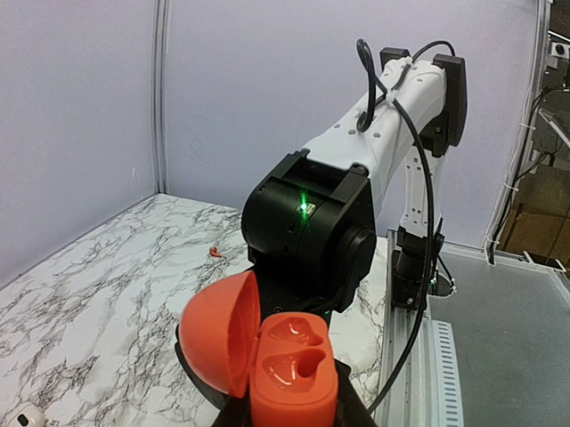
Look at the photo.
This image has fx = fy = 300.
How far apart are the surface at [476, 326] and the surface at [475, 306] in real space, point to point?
about 6.6 centimeters

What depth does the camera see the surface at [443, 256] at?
about 67.8 centimeters

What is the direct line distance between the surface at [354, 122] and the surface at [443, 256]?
about 58.8 centimeters

